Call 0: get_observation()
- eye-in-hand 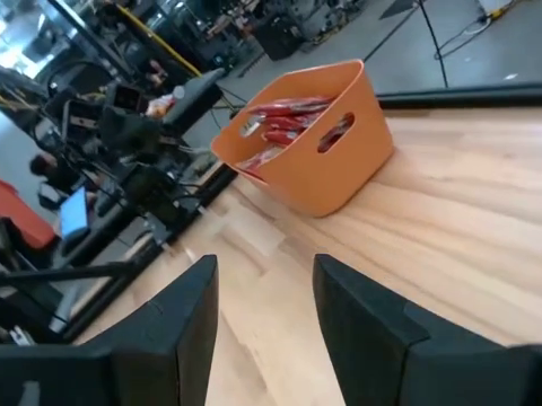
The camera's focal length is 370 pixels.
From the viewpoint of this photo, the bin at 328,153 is 431 mm away.
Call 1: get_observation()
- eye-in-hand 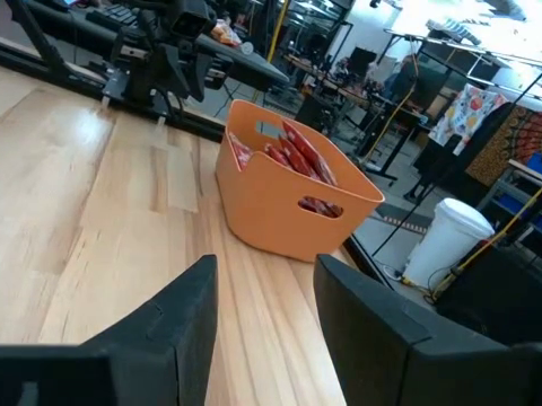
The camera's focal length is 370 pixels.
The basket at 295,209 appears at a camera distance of 429 mm.
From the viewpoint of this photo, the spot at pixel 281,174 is 404 mm away.
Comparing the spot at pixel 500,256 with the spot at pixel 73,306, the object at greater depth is the spot at pixel 500,256.
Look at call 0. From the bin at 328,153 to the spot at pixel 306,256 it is 127 mm.
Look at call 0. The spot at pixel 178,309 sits 68 mm from the camera.
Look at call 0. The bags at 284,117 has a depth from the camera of 513 mm.
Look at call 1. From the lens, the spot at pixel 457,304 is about 2396 mm away.
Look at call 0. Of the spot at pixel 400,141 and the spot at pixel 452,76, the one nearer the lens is the spot at pixel 400,141.
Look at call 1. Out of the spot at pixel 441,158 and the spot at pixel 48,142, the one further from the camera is the spot at pixel 441,158.
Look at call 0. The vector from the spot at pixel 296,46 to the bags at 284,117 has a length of 4854 mm.
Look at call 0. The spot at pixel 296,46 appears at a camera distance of 4939 mm.
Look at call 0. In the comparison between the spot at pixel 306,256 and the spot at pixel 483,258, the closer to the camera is the spot at pixel 483,258.
